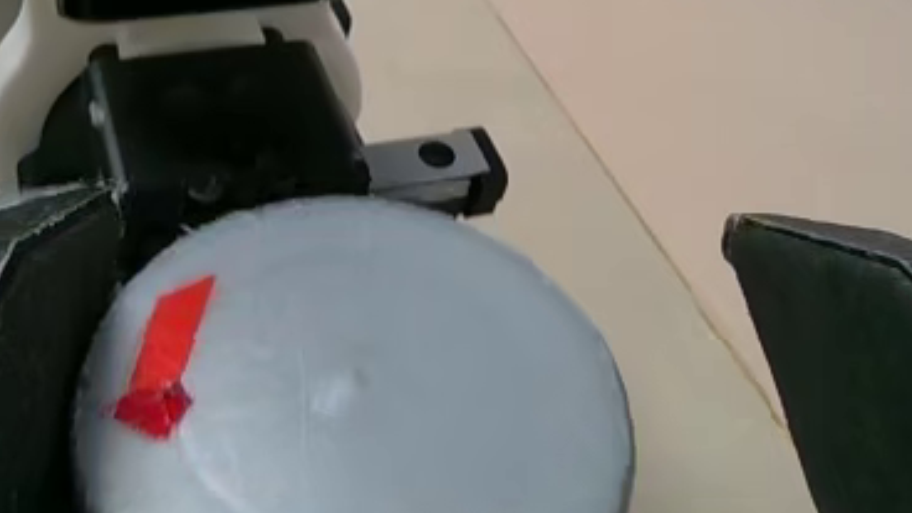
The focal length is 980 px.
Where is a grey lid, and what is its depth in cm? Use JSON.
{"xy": [400, 457], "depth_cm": 8.0}
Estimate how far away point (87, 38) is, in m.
0.15
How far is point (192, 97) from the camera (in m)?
0.14
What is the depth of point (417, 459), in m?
0.08
